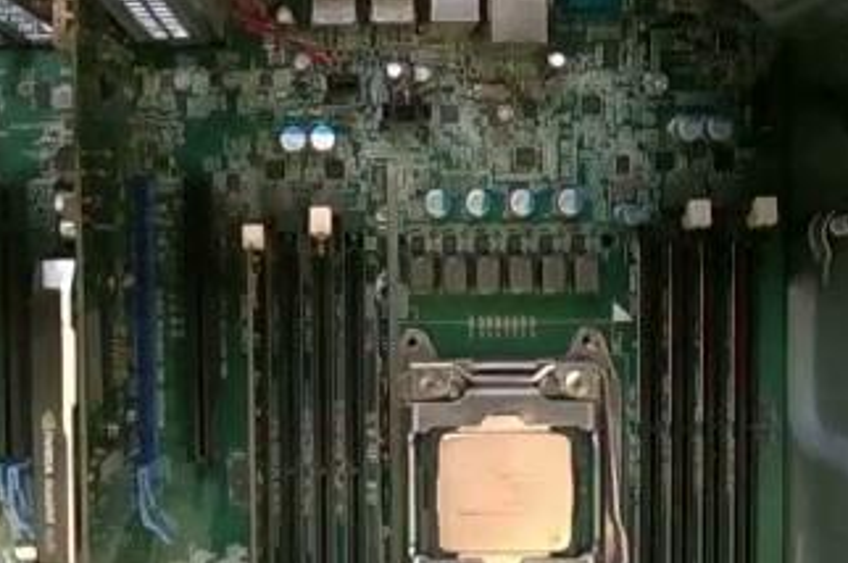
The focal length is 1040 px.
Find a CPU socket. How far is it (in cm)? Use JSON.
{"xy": [514, 443], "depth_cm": 32.7}
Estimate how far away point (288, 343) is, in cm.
33.0
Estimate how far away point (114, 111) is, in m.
0.30
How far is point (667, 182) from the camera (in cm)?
32.9
